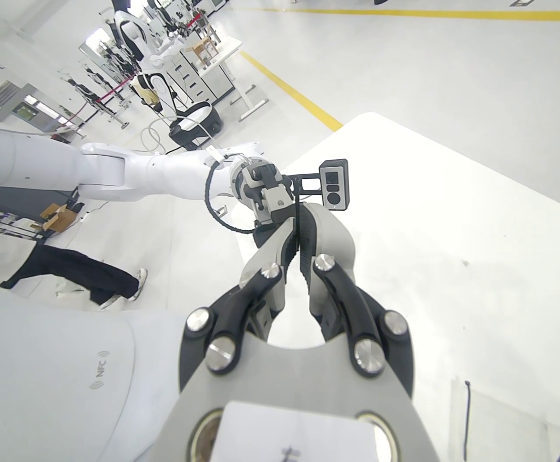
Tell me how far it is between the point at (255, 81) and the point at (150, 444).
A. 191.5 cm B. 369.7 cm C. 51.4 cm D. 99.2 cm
B
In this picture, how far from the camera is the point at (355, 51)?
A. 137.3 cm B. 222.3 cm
B
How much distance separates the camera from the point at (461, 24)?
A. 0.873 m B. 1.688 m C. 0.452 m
B
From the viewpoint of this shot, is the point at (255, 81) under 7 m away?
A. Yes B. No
A
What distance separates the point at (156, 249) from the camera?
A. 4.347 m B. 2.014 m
B
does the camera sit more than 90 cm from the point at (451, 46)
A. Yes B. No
A
